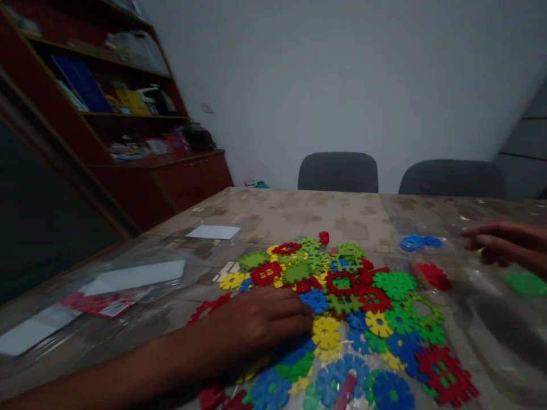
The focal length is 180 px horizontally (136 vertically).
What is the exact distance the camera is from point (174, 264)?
41.4 centimetres

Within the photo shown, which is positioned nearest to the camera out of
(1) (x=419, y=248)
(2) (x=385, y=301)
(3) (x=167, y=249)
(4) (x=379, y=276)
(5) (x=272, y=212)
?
(2) (x=385, y=301)

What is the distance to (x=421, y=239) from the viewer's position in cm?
35.4

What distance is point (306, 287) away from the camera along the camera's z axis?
0.940 ft

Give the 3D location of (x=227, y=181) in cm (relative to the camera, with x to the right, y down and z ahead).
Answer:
(-40.4, -30.1, 190.6)

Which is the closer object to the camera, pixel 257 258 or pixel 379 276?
pixel 379 276

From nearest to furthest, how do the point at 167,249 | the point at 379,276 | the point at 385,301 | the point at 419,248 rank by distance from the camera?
the point at 385,301 < the point at 379,276 < the point at 419,248 < the point at 167,249

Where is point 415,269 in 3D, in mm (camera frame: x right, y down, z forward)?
(263, 162, 280)

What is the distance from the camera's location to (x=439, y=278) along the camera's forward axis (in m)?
0.249

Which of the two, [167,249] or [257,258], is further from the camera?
[167,249]

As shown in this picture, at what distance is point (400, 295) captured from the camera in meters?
0.244

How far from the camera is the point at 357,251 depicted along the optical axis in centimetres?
34.2

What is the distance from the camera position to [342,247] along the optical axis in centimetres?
35.5

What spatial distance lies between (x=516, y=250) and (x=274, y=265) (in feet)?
1.141

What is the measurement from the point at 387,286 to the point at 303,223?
28.5 centimetres

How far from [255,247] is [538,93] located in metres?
2.222

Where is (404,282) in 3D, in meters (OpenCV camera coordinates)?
(0.223, 0.179, 0.265)

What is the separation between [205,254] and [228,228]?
11.6 centimetres

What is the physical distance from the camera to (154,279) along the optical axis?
0.389 m

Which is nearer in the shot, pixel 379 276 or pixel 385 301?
pixel 385 301

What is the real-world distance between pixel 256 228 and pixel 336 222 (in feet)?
0.727

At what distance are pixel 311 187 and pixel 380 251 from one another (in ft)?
1.831

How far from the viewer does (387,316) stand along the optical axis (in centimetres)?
22.5
